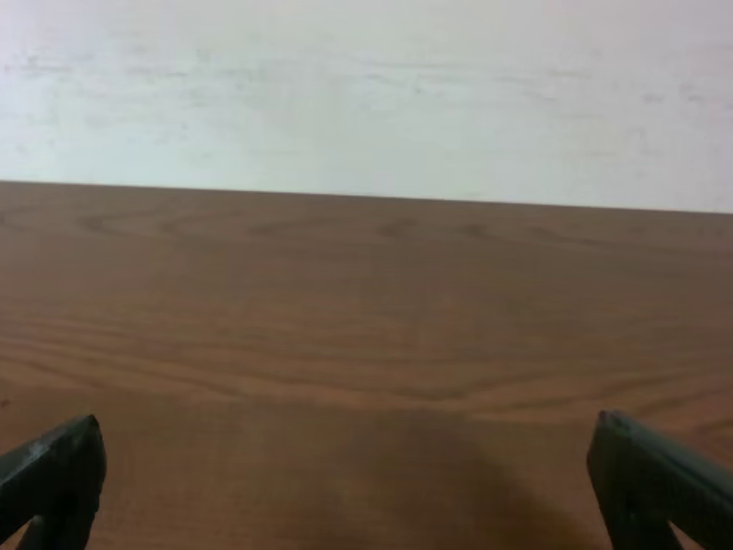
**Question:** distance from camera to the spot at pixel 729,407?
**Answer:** Approx. 33.8 centimeters.

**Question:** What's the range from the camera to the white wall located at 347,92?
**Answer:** Approx. 53.0 centimeters.

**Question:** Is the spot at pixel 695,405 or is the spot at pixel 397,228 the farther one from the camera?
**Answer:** The spot at pixel 397,228.

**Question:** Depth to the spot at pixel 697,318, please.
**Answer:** Approx. 42.3 centimeters.

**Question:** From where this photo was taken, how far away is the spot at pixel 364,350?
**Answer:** Approx. 36.8 centimeters.

